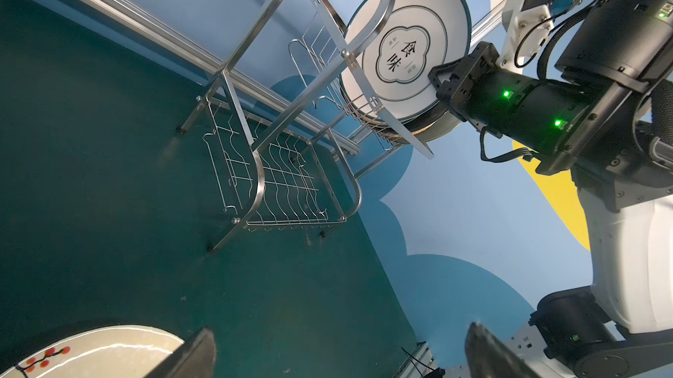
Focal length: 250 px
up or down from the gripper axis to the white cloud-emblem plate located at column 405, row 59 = up
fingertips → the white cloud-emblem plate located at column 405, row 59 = 0.399m
